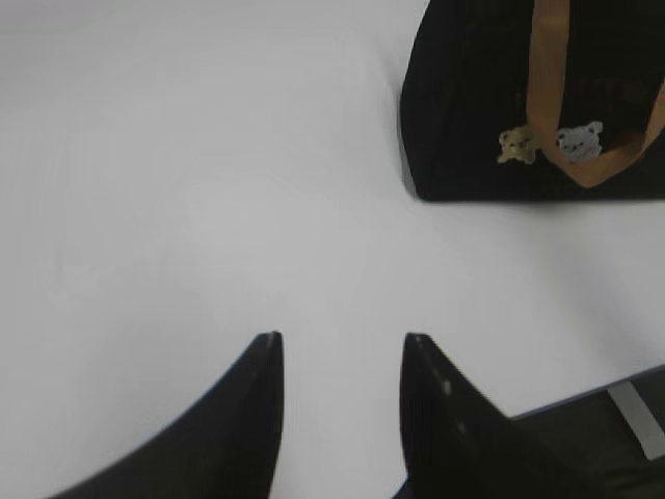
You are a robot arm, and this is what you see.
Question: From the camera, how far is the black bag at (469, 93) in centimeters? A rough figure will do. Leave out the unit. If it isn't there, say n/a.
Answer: 32

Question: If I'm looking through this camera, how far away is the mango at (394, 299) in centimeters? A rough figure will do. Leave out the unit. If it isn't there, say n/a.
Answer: n/a

